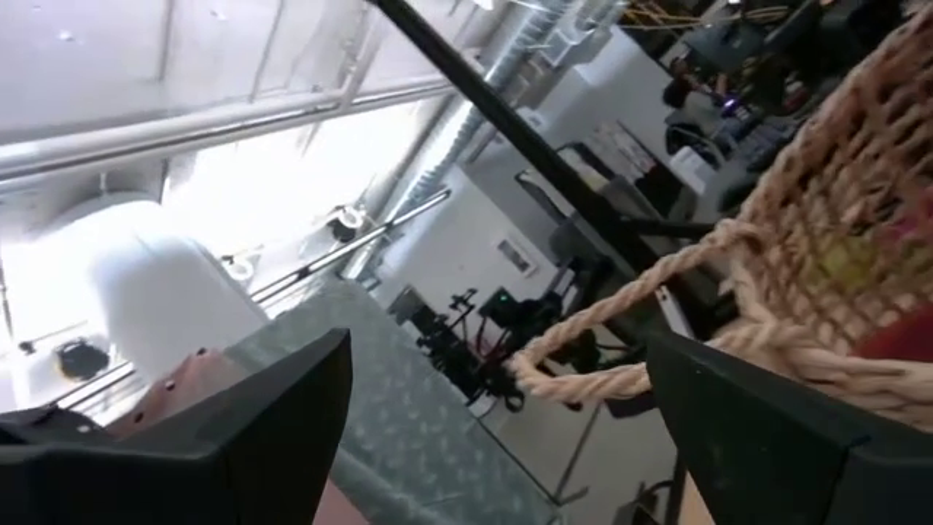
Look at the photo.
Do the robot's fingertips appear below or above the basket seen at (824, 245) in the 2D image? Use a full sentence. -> In the 2D image, the robot's fingertips are below the basket seen at (824, 245).
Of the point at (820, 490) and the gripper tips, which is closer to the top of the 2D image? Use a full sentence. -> The gripper tips are closer to the top edge than the point at (820, 490).
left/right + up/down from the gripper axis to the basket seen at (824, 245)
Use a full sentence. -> Move the gripper 25.8 centimetres to the right and 5.3 centimetres down.
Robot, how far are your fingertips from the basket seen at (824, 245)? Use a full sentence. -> The basket sits 35.4 centimetres from the gripper's fingertips.
